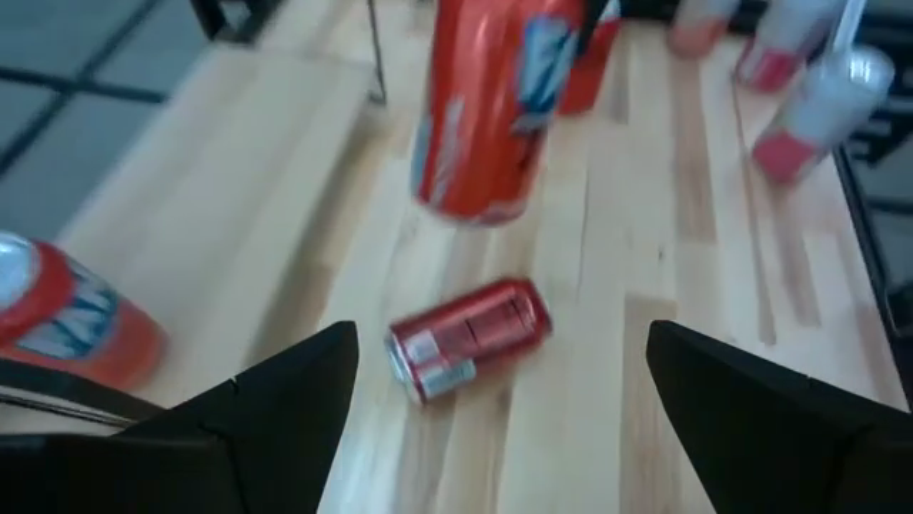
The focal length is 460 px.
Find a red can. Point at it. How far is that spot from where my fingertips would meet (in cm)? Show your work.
Where the fingertips would meet: at (503, 342), depth ≈ 11.0 cm
Red can: at (505, 42), depth ≈ 19.4 cm
Forward = object depth − fingertip depth = 19.4 − 11.0 = 8.4 cm
Right of the fingertips ≈ 0.9 cm
Down from the fingertips ≈ -11.1 cm
Straight-line distance = √(forward² + right² + down²) = √(8.4² + 0.9² + (-11.1)²) = 13.9 cm
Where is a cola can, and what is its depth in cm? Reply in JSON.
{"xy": [793, 26], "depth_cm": 51.8}
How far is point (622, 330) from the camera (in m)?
0.40
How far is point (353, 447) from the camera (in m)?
0.35
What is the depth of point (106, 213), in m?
0.41
